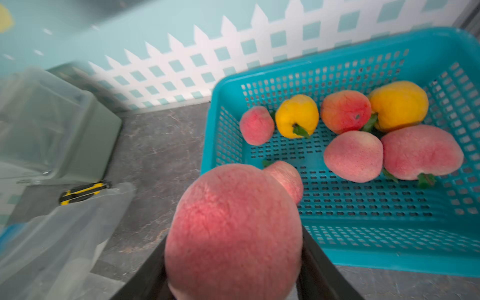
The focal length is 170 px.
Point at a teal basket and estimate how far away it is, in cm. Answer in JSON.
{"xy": [380, 223], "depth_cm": 24.0}
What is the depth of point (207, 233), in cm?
6.4
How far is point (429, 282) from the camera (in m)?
0.213
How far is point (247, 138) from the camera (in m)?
0.320
